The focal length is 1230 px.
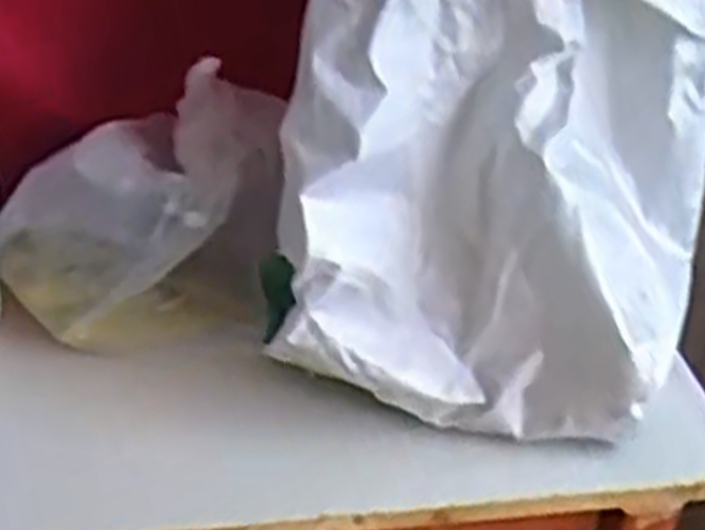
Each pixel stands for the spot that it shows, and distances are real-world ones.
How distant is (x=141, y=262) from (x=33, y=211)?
89 mm

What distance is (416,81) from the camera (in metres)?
0.76

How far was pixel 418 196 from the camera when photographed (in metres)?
0.79

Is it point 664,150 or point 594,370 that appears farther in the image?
point 664,150

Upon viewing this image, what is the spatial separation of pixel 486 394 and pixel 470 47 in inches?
8.67

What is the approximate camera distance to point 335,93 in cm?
72.7

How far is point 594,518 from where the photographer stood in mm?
821

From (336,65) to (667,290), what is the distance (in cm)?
27.2

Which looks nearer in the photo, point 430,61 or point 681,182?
point 430,61

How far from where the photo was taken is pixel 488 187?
782 mm

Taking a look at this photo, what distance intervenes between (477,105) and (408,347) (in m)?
0.16

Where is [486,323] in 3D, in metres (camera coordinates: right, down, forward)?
(0.084, 0.036, 0.785)

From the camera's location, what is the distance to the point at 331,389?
83.0cm

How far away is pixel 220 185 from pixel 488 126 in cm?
17.3

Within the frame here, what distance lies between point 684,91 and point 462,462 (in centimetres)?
29.0

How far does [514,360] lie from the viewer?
787 millimetres

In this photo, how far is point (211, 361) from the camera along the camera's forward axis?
837 millimetres

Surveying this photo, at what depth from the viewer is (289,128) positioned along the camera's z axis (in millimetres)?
738

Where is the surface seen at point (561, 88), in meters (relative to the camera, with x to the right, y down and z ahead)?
(0.129, -0.109, 0.761)

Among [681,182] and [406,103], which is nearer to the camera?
[406,103]

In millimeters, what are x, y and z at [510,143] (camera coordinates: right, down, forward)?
(99, -76, 772)
